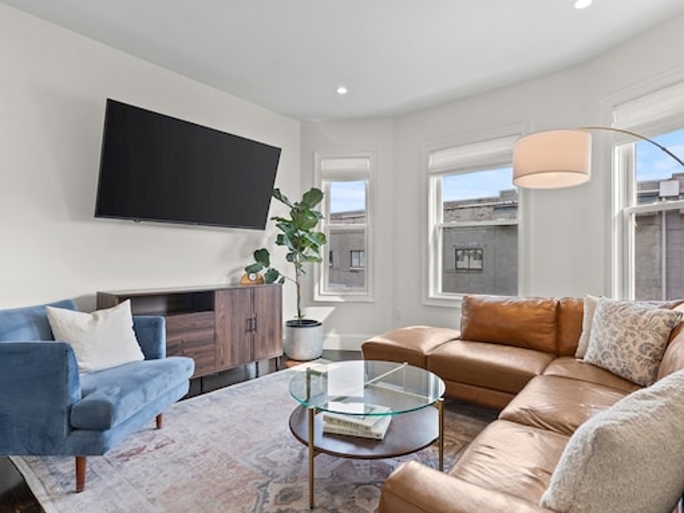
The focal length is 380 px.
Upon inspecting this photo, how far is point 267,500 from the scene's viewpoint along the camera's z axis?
5.68 ft

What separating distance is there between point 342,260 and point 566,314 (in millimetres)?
2646

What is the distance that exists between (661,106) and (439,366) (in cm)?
248

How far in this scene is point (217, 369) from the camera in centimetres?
334

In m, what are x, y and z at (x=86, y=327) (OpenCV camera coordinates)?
(-1.48, 0.42, 2.32)

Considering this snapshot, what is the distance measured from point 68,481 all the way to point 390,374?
1.68 meters

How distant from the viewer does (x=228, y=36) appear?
2.97 metres

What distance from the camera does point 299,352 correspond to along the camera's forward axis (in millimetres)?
4129

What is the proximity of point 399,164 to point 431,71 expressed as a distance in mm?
1200

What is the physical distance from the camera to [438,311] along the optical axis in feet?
13.5

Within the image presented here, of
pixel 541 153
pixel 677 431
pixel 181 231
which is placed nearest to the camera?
pixel 677 431

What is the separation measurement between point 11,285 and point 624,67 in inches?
187

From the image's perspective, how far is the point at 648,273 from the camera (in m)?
2.83

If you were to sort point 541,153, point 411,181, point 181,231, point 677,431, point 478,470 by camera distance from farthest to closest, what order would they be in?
point 411,181 → point 181,231 → point 541,153 → point 478,470 → point 677,431

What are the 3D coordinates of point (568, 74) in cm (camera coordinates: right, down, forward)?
(202, -162, 329)

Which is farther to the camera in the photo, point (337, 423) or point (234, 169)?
point (234, 169)

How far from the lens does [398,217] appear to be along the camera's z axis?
443 cm

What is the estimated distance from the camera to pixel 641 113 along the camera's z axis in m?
2.78

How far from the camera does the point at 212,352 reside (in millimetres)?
3304

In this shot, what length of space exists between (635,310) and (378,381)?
1.52m

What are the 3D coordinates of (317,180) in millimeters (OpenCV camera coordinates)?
(-277, -920, 4649)

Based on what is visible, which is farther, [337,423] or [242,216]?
[242,216]

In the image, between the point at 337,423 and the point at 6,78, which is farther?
the point at 6,78
